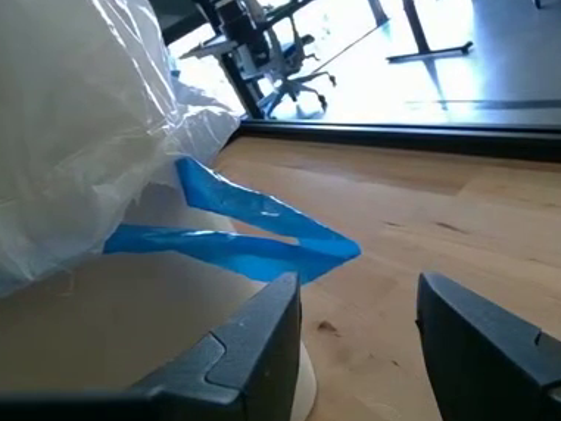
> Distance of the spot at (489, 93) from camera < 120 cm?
no
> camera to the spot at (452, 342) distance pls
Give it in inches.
3.2
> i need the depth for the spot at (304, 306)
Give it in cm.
35.2
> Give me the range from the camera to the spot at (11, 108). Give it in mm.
153
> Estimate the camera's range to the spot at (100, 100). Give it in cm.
16.4
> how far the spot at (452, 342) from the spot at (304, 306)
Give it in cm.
27.4
